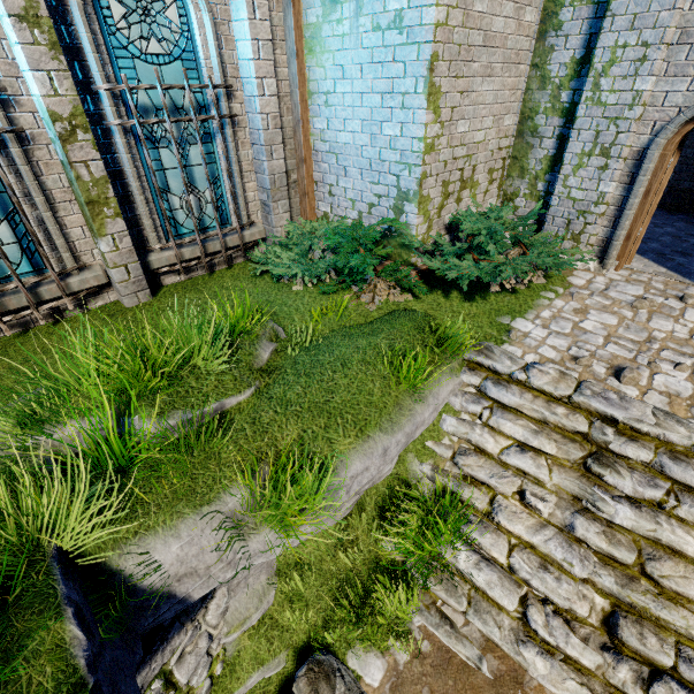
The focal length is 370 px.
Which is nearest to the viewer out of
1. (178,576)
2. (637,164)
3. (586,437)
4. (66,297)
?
(178,576)

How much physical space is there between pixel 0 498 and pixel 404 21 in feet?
23.1

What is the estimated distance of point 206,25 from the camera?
5.59 metres

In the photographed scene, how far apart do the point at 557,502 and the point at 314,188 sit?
7072mm

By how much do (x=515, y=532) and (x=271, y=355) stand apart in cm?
386

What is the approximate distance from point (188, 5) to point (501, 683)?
9.56 m

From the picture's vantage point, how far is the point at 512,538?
14.7ft

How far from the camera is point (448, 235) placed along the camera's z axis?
7.21m

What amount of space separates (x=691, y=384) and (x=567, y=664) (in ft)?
12.1

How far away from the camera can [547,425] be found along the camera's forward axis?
4.90m

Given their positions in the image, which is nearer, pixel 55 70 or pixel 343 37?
pixel 55 70

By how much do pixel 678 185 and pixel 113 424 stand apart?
13893 millimetres

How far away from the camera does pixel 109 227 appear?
5471mm

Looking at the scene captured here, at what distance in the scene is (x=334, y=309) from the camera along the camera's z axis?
6.37 metres

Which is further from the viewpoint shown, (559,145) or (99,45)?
(559,145)

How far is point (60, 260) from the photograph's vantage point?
5.57 m

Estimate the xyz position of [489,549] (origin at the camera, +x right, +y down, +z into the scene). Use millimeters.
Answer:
(1715, 2429, 4397)

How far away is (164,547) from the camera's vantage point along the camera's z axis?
3202 mm

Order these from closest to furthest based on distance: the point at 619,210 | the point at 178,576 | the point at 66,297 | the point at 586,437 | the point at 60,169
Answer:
the point at 178,576 → the point at 586,437 → the point at 60,169 → the point at 66,297 → the point at 619,210

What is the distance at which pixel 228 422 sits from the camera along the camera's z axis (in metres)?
4.09

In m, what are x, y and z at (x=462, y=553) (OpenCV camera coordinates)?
(1.41, 2.51, 4.47)

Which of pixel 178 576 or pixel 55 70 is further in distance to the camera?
pixel 55 70

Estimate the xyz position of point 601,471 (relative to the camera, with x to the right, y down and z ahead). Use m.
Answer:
(3.02, 1.48, 4.33)
